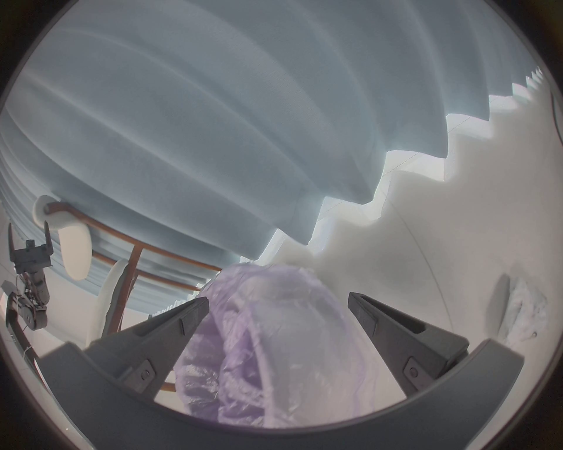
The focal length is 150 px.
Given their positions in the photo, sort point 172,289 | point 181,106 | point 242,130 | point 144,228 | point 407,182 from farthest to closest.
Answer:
point 172,289 → point 144,228 → point 407,182 → point 242,130 → point 181,106

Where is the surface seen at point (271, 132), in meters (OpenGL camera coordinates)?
(-0.015, 0.154, -0.227)

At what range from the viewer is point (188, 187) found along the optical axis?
31.9cm

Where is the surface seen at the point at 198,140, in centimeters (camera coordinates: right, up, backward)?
(-12.3, 12.7, -19.2)

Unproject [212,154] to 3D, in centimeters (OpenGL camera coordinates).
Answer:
(-10.5, 11.0, -20.8)

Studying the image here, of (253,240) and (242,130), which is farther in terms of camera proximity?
(253,240)

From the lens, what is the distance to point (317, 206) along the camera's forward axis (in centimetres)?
36.7

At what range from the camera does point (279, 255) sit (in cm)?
46.4

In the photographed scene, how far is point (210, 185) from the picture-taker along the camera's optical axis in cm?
21.9

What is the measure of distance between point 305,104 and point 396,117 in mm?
205

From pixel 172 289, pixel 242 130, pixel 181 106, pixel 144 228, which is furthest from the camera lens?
pixel 172 289

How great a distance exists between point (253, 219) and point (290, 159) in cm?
20.8

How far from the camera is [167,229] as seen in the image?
40.8 centimetres

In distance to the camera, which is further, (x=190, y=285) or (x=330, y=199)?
(x=190, y=285)

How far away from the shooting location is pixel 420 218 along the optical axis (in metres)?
0.231

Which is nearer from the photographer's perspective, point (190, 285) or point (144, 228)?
point (144, 228)

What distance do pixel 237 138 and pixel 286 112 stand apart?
0.102 m

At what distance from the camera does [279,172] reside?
28.8 centimetres

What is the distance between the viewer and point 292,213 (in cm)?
32.1

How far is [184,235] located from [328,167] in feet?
1.503

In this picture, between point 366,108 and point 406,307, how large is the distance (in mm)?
352

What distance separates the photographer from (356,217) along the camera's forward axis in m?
0.338

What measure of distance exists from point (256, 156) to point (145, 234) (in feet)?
1.337
